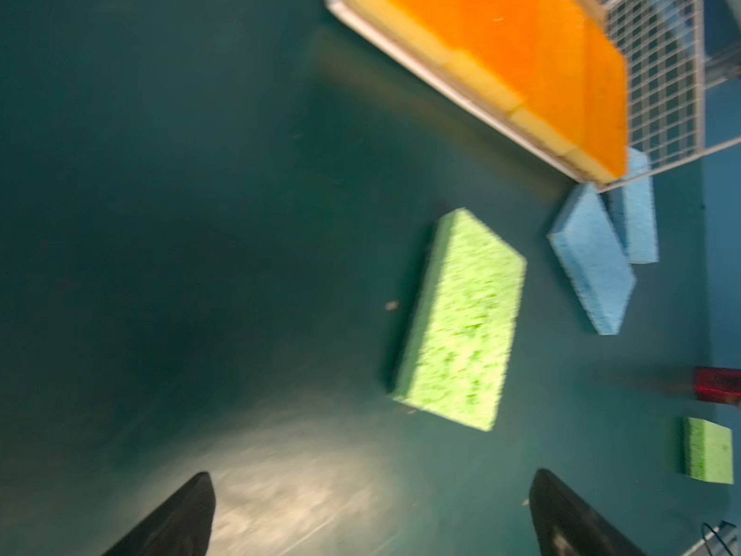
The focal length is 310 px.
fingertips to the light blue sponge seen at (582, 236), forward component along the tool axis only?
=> 8.2 inches
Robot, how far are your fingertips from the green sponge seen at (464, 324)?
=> 4.6 inches
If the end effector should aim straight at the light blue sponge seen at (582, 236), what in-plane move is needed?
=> right 7.4 inches; up 0.5 inches
